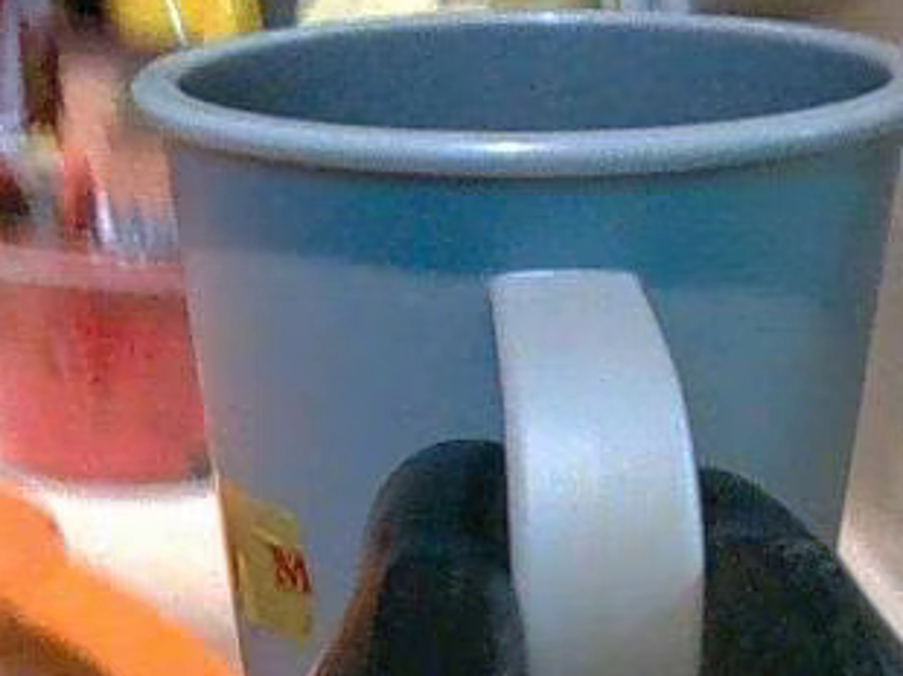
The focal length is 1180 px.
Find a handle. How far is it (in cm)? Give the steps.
Position in the image: (595, 423)
Edge pixels: (516, 587), (699, 572)
Size in pixels = sqrt((699 - 516)^2 + (587 - 572)^2) = 184 px
True size: about 1.1 cm
Depth = focal length * true size / size in pixels = 1180 * 1.1 / 184 = 7.1 cm
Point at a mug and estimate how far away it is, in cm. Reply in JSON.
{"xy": [578, 240], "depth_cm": 9.6}
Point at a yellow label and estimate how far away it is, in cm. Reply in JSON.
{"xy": [272, 584], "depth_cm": 14.1}
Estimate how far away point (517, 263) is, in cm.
9.8
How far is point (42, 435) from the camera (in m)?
0.422
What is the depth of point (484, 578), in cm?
7.2
